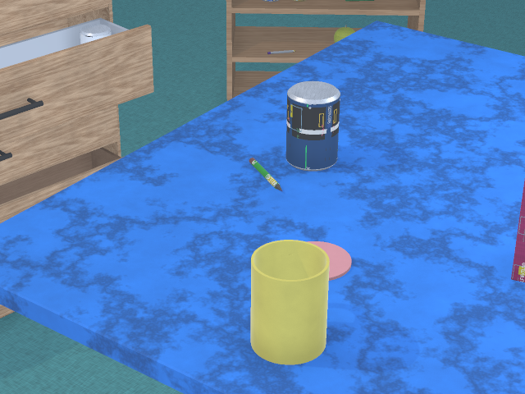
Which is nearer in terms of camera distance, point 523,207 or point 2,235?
point 523,207

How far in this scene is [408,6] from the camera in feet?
11.16

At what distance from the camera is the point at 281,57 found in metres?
3.45

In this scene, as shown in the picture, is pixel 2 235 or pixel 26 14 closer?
pixel 2 235

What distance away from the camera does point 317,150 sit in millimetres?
1566

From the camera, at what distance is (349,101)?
179.9 centimetres

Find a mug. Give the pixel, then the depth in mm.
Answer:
(289, 303), 1156 mm

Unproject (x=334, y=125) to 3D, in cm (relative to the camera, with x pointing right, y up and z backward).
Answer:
(10.0, 10.0, -156.2)

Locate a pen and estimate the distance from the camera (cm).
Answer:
[265,174], 156.0 cm

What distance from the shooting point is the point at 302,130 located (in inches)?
61.20

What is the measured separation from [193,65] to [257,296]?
9.002 feet

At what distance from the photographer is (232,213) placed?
4.848 feet

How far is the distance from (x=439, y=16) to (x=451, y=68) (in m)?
2.45

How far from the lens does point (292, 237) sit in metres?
1.43

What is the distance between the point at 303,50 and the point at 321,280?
2.41m

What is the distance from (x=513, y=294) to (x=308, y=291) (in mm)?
297

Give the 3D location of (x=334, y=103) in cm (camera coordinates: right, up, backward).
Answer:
(9.9, 13.0, -154.4)

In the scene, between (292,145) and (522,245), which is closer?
(522,245)

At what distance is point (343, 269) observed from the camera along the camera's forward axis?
1353 mm
